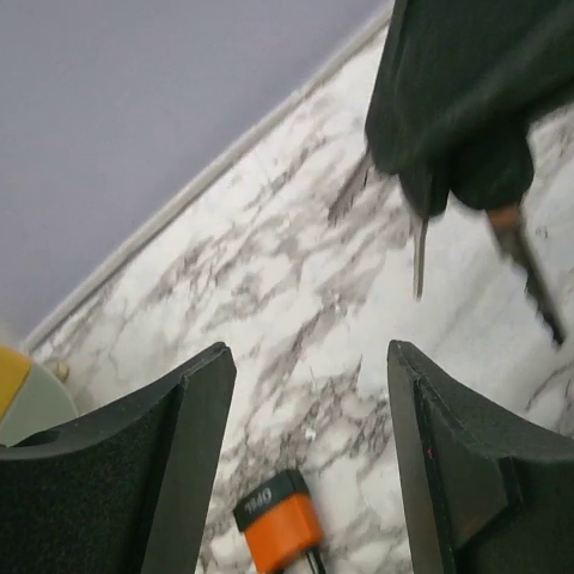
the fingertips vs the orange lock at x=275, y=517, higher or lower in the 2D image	higher
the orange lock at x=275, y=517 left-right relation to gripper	left
